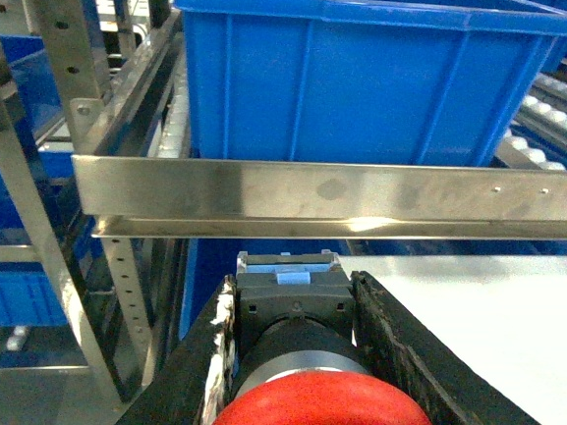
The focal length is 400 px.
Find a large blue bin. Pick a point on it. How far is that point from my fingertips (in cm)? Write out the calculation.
Where the fingertips would meet: at (296, 288), depth ≈ 10.0 cm
Large blue bin: at (321, 61), depth ≈ 34.6 cm
Ahead = object depth - fingertip depth = 34.6 - 10.0 = 24.6 cm
Right of the fingertips ≈ 4.4 cm
Down from the fingertips ≈ -14.3 cm
Straight-line distance = sqrt(ahead^2 + right^2 + down^2) = sqrt(24.6^2 + 4.4^2 + (-14.3)^2) = 28.8 cm
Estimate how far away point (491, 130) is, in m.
0.394
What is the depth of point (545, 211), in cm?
45.1
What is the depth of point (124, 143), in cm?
48.1
